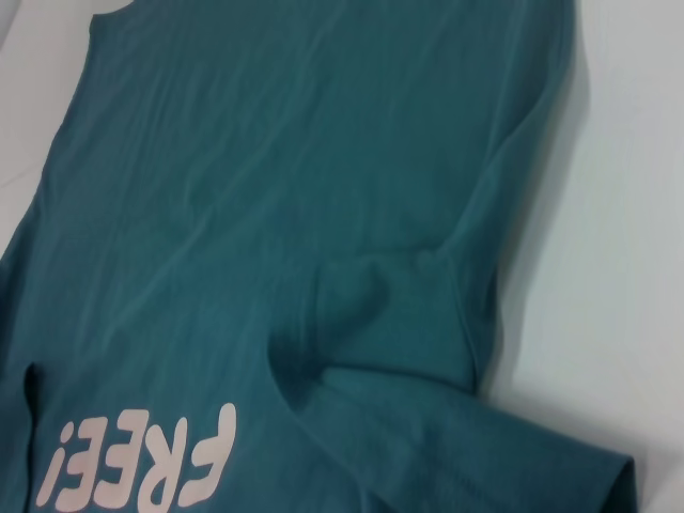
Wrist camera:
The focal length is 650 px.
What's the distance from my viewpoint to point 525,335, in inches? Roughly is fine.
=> The camera is 9in from point 525,335.
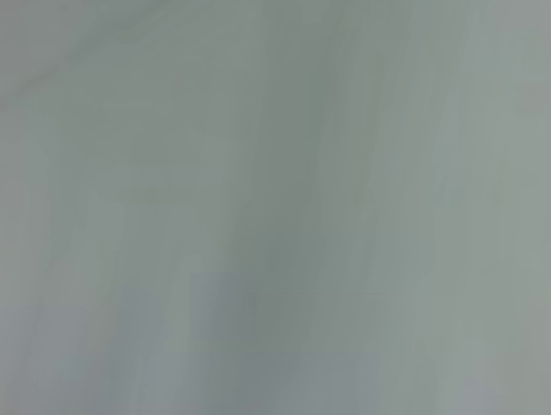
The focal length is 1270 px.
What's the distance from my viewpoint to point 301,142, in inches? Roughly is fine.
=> The camera is 18in from point 301,142.
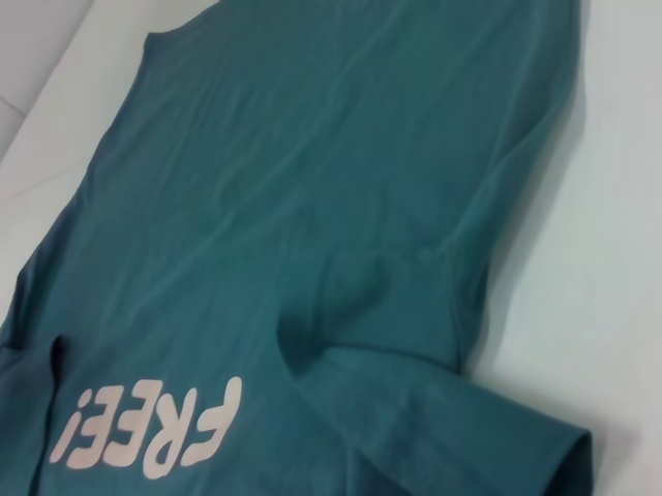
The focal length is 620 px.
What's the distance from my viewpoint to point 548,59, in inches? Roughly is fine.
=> The camera is 13in from point 548,59.
